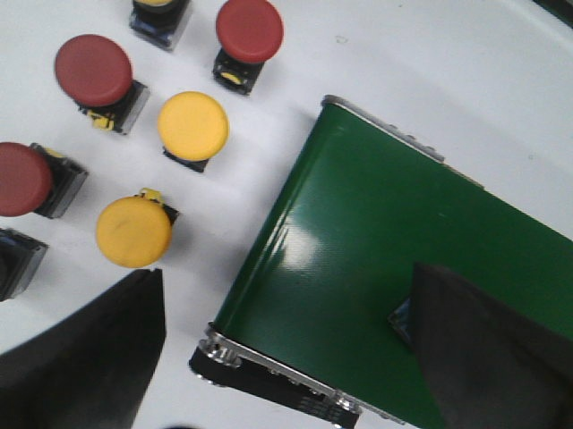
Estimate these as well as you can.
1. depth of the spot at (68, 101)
around 29.7 centimeters
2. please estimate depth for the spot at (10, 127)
around 29.0 centimeters
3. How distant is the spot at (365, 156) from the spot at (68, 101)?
around 20.1 centimeters
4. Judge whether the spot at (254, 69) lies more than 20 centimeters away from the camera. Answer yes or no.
yes
